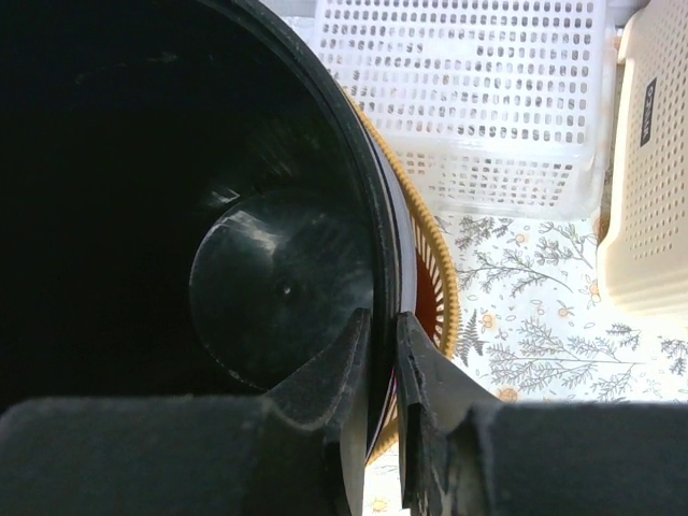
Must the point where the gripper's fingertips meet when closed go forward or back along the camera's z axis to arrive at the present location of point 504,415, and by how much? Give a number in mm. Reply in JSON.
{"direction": "back", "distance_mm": 117}

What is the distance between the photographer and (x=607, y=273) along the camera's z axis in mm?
457

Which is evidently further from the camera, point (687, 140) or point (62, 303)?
point (687, 140)

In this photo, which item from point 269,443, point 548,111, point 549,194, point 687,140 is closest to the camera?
point 269,443

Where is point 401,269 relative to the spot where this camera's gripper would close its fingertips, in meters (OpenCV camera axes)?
(0.006, -0.016, 0.000)

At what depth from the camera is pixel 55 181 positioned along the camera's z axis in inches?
10.12

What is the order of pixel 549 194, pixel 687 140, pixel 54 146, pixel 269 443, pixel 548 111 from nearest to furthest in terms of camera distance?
pixel 269 443, pixel 54 146, pixel 687 140, pixel 548 111, pixel 549 194

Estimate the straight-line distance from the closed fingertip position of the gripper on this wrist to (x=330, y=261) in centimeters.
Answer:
12.7

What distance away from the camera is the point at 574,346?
1.512 ft

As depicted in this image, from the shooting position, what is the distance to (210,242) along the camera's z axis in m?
0.303

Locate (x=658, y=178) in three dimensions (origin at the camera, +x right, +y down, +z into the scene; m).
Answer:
(0.266, -0.067, 0.369)

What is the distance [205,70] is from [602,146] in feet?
1.300

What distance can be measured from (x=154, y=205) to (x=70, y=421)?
27.1 centimetres

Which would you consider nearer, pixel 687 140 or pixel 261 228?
pixel 261 228

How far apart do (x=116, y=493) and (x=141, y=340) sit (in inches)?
11.26

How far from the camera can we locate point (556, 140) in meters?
0.399

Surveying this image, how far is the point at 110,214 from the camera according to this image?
11.01 inches

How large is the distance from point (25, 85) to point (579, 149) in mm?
390

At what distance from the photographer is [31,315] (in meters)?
0.266

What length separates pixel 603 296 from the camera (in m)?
0.462

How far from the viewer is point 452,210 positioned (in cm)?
51.0

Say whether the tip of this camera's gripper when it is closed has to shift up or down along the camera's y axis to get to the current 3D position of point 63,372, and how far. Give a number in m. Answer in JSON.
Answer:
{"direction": "down", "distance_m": 0.044}

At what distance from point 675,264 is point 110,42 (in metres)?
0.392

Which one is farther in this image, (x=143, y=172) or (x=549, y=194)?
(x=549, y=194)

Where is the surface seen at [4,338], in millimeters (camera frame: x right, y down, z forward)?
(-176, 42, 257)

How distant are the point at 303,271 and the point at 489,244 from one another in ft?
0.930

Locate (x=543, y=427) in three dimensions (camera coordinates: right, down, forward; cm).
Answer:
(1.4, 1.2, 3.1)
